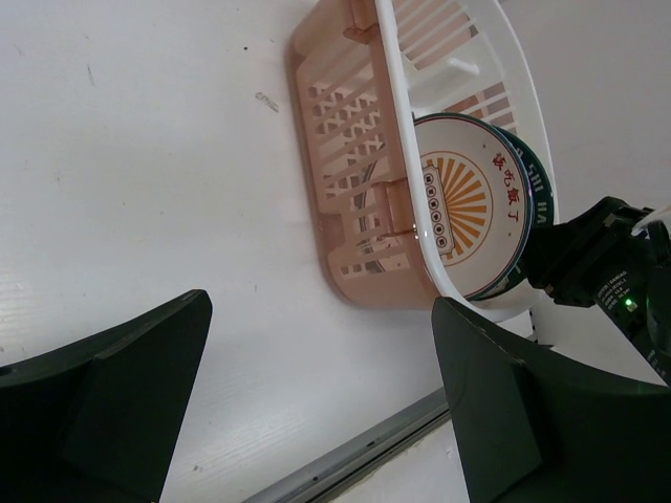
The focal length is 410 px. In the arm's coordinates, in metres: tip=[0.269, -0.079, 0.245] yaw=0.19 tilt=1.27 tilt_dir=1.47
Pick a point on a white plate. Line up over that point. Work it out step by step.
White plate: pixel (472, 167)
Going straight down, the gripper lands at: (127, 335)
Gap right in the picture: about 0.254 m
Gap up in the picture: about 0.172 m
Picture right, in the arm's axes = (cos(yaw), sin(yaw)) = (cos(0.19), sin(0.19)) = (0.982, 0.189)
Picture up, in the arm's axes = (-sin(yaw), cos(yaw)) = (-0.189, 0.982)
Move = gap right * picture right + gap up * picture up = 0.254 * (0.982, 0.189) + 0.172 * (-0.189, 0.982) = (0.217, 0.217) m
Target = tip + move = (0.269, -0.079) + (0.217, 0.217) = (0.486, 0.138) m
Length of the move = sqrt(0.217^2 + 0.217^2) = 0.307 m
Lined up before the move (within 0.02 m)? 0.307 >= 0.02, so no
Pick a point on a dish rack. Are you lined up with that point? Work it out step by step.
Dish rack: pixel (373, 65)
Going straight down, the gripper lands at: (127, 335)
Gap right in the picture: about 0.127 m
Gap up in the picture: about 0.229 m
Picture right, in the arm's axes = (cos(yaw), sin(yaw)) = (cos(0.19), sin(0.19)) = (0.982, 0.189)
Picture up, in the arm's axes = (-sin(yaw), cos(yaw)) = (-0.189, 0.982)
Move = gap right * picture right + gap up * picture up = 0.127 * (0.982, 0.189) + 0.229 * (-0.189, 0.982) = (0.081, 0.249) m
Target = tip + move = (0.269, -0.079) + (0.081, 0.249) = (0.350, 0.170) m
Length of the move = sqrt(0.081^2 + 0.249^2) = 0.262 m
Lined up (within 0.02 m)? 0.262 >= 0.02, so no
